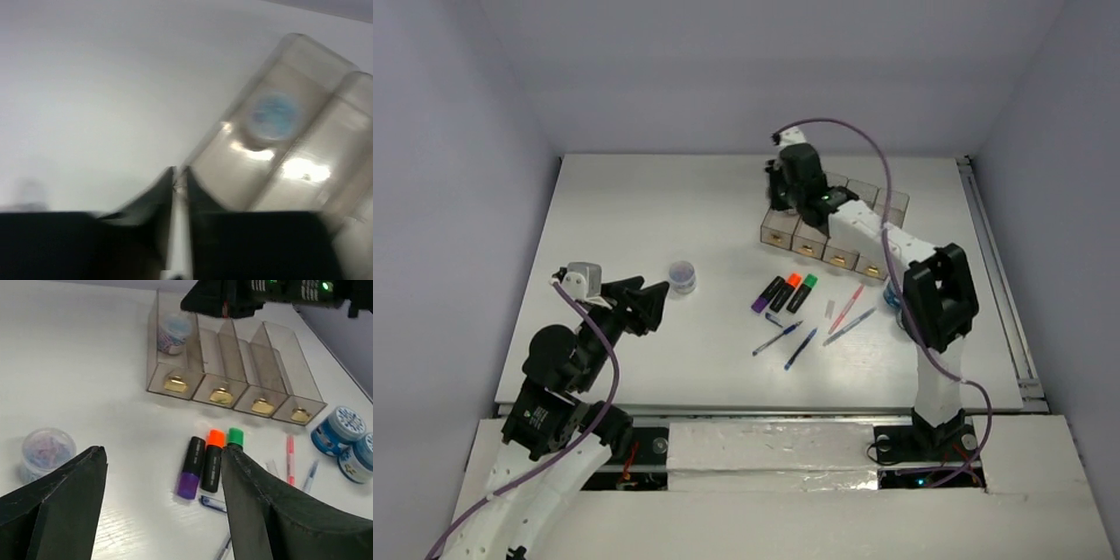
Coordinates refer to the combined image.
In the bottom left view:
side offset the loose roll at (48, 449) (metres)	0.137 left
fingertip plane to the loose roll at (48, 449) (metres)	0.136
